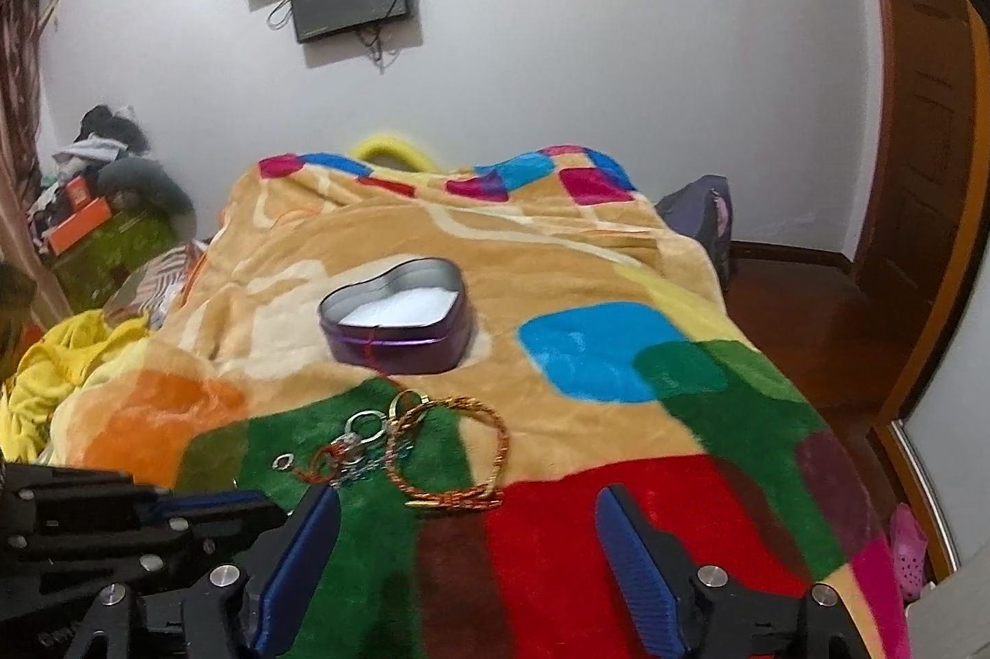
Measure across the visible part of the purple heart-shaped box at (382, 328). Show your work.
Real size ≈ 9.2 cm
Endpoints: (329, 344), (468, 304)
Size in the image = √((468 - 329)² + (344 - 304)²) = 145 px
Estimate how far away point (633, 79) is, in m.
1.07
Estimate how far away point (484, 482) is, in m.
0.17
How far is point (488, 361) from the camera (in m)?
0.25
